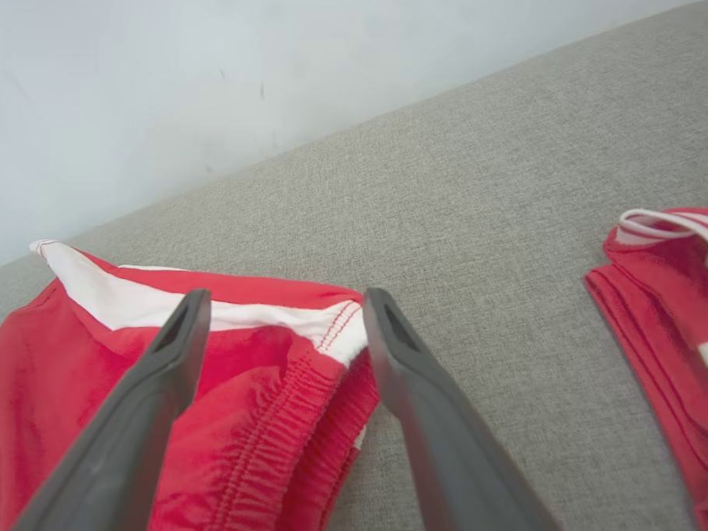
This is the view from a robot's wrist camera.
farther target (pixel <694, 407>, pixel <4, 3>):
pixel <4, 3>
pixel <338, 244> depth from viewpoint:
225 mm
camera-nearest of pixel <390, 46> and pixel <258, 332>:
pixel <258, 332>
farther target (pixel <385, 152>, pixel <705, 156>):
pixel <385, 152>
